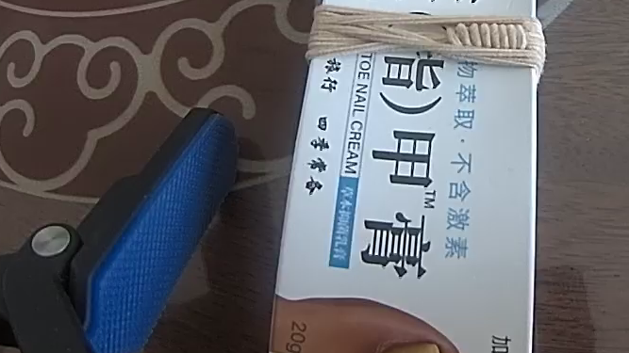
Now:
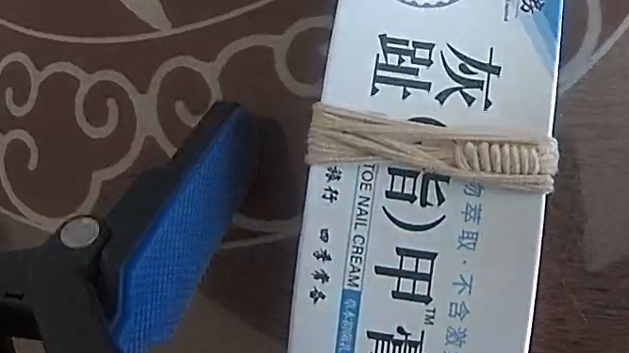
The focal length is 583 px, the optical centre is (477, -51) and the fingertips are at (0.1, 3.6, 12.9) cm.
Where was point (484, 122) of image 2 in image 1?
[472, 10]
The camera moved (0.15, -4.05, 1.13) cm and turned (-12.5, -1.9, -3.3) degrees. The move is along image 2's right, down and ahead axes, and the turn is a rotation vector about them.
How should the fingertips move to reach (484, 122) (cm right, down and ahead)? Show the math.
In image 1: (472, 10)
Lens distortion: small
With the camera's turn undone = (472, 10) rotated by (12.5, 1.9, 3.3) degrees = (492, -117)
Disparity in y = -117 - 122 = -239 px
Pixels from centre = -117 - (-51) = -66 px
Depth = (focal length × move down - pixels from centre × move ahead) / disparity = (583 × (-4.05) - (-66) × 1.13) / (-239) = (-2361.15 - (-74.58)) / (-239) = -2286.57 / (-239) = 9.6 cm
Right of the camera ≈ 0.1 cm
Down from the camera ≈ 3.0 cm
Offset = (right, down, depth) - fingertips = (0.1, 3.0, 9.6) - (0.1, 3.6, 12.9) = (0.0, -0.6, -3.3) cm
Between the fingers? maybe
